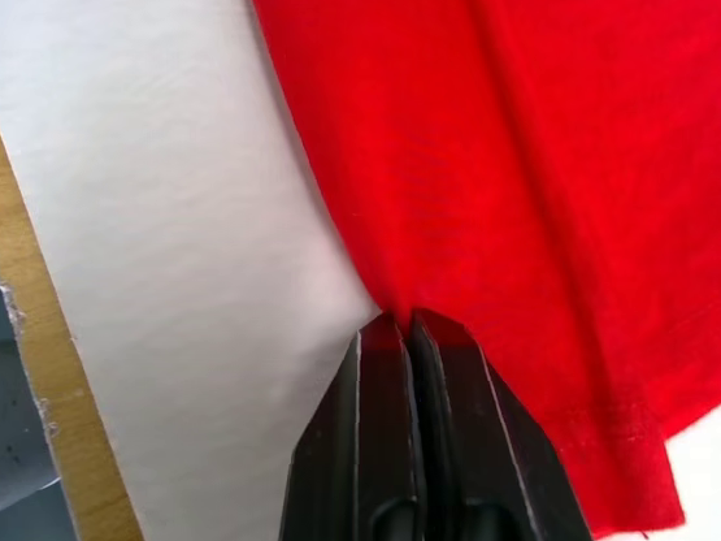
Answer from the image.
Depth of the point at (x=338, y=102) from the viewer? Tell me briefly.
The point at (x=338, y=102) is at a depth of 4 inches.
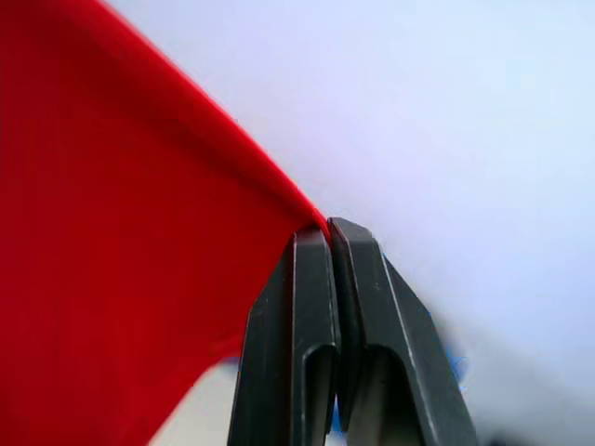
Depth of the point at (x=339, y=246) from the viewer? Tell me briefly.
The point at (x=339, y=246) is at a depth of 3 inches.
